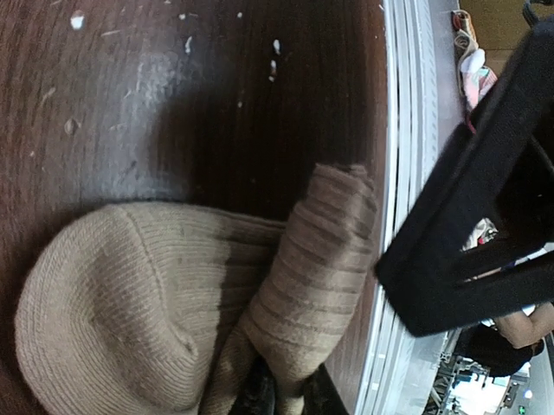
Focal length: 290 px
Camera-wise, the aluminium rail at (x=394, y=130) or the tan-beige sock at (x=112, y=303), which is closer? Return JSON.
Answer: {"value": "tan-beige sock"}
depth from camera for the spot at (x=369, y=114)
Measure in meters. Return JSON.
Answer: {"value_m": 0.146}
What distance separates the spot at (x=190, y=258) from the camera (meters)? Return JSON.
Answer: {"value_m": 0.067}
Kindly provide the distance between the aluminium rail at (x=394, y=130) and the tan-beige sock at (x=112, y=303). Measure in meters. Return JSON.
Answer: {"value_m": 0.179}
